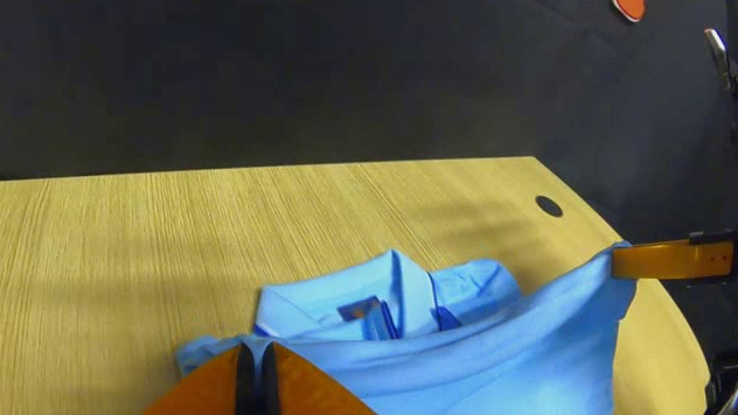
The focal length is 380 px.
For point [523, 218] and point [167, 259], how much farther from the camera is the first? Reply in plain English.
By about 0.240 m.
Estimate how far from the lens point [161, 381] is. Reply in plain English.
Point [161, 381] sits about 0.198 m away.
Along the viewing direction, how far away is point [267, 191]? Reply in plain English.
Point [267, 191] sits about 0.393 m away.
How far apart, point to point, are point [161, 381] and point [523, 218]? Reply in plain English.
Looks like 0.497 m.
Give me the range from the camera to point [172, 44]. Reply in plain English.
Its depth is about 0.249 m.
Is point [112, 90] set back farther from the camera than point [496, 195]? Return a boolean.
false
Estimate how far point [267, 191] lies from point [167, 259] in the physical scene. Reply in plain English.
I'd say 0.147 m.
